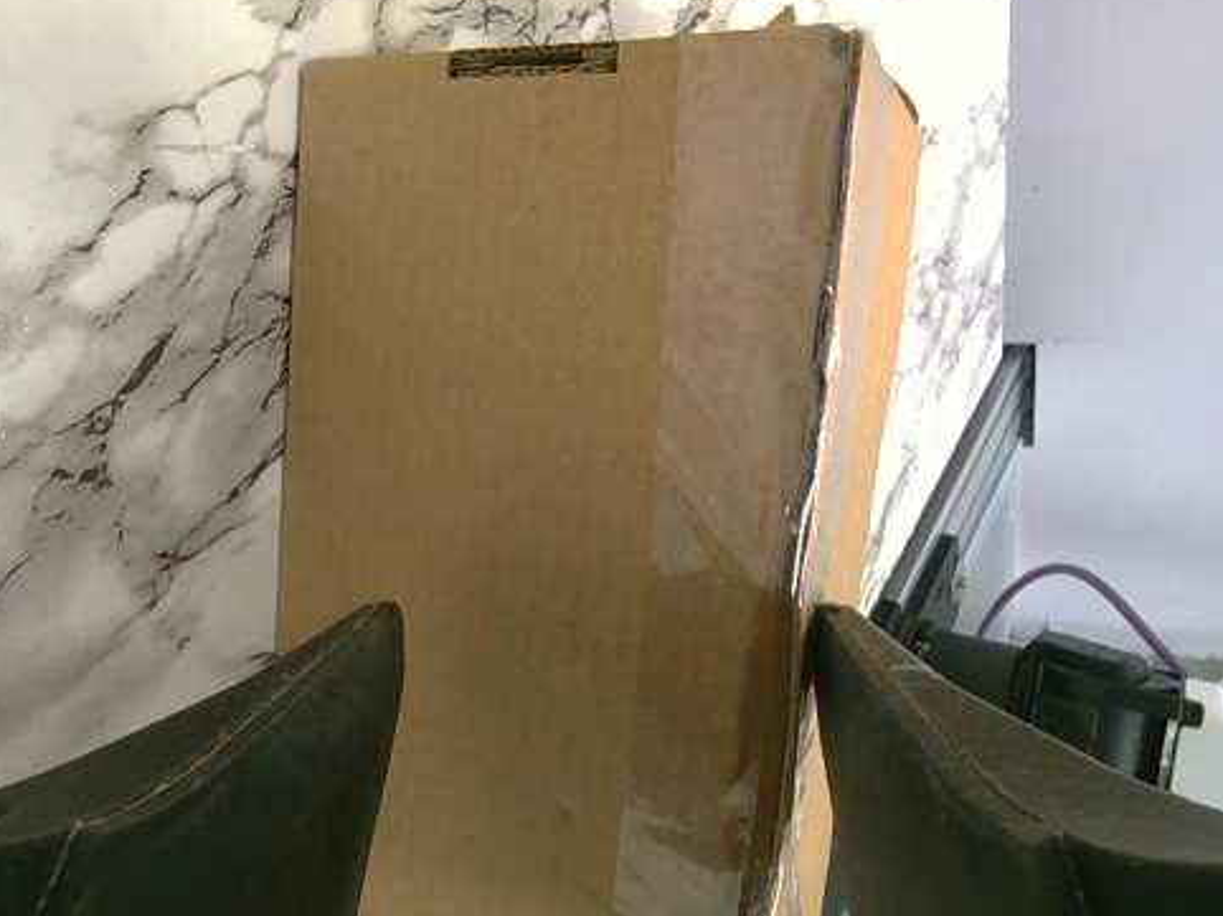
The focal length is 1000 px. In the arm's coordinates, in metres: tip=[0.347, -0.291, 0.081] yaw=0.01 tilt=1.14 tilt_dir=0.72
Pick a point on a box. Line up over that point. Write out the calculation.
Box: at (600, 275)
Spot straight below the gripper: (601, 627)
Gap right in the image ≈ 0.005 m
Gap up in the image ≈ 0.051 m
Image right, in the arm's axes = (cos(yaw), sin(yaw)) = (cos(0.01), sin(0.01)) = (1.000, 0.010)
Image up, in the arm's axes = (-sin(yaw), cos(yaw)) = (-0.010, 1.000)
Move = gap right · image right + gap up · image up = 0.005 · (1.000, 0.010) + 0.051 · (-0.010, 1.000) = (0.004, 0.051) m
New position = tip + move = (0.347, -0.291) + (0.004, 0.051) = (0.351, -0.240) m
Length of the move = √(0.004² + 0.051²) = 0.051 m
Already lined up (within 0.02 m)? 0.051 ≥ 0.02, so no
